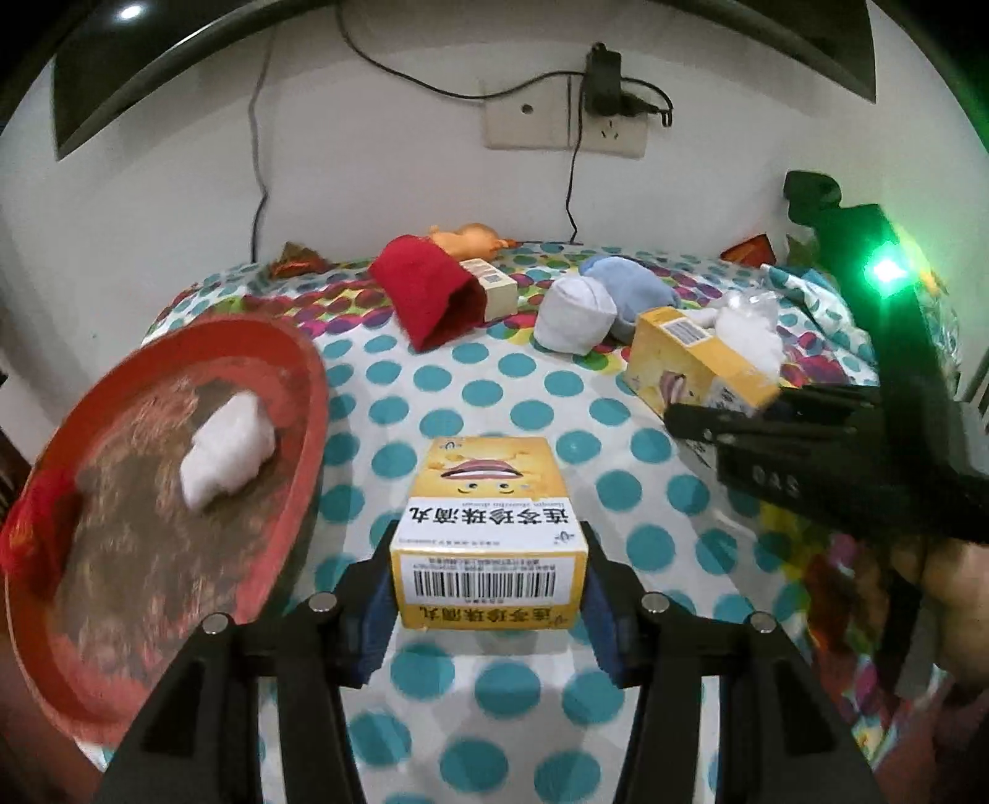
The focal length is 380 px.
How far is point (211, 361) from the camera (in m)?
0.267
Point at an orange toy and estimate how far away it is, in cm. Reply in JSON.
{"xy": [475, 241], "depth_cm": 31.2}
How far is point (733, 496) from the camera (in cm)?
16.9
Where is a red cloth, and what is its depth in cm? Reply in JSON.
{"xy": [437, 297], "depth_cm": 23.8}
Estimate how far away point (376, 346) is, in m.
0.266
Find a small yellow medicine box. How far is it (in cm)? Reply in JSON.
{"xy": [489, 548], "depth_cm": 9.3}
